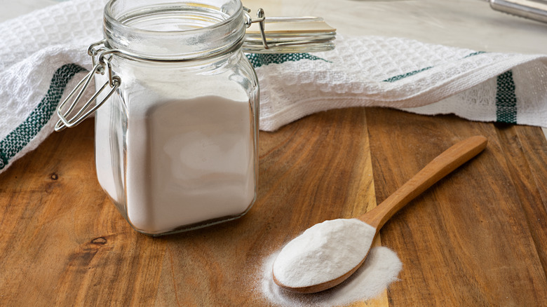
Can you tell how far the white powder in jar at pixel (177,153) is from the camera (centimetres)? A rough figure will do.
50 centimetres
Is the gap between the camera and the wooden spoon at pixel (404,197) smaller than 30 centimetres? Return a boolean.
false
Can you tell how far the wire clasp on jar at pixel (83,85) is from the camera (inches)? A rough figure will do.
20 inches
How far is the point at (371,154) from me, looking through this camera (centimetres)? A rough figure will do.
64 centimetres
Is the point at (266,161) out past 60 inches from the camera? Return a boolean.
false
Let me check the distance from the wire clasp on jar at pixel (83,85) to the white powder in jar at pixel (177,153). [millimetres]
69 millimetres
